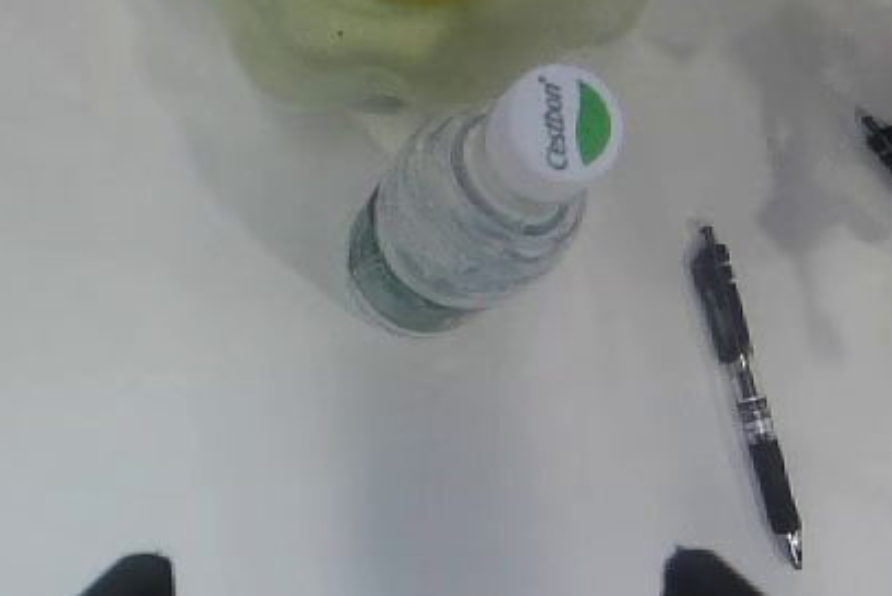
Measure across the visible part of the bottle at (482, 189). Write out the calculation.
Real span ~ 5.4 cm
Edge pixels: (442, 120), (534, 278)
Span in the image = sqrt((534 - 442)**2 + (278 - 120)**2) = 183 px
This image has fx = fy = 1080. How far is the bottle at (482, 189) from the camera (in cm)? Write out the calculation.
Depth = focal length * real span / span in the image = 1080 * 5.4 / 183 = 31.9 cm
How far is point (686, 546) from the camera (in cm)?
44.7
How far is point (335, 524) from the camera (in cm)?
41.8
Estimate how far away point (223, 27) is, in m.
0.435
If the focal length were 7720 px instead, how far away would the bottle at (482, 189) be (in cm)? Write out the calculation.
Depth = focal length * real span / span in the image = 7720 * 5.4 / 183 = 227.8 cm
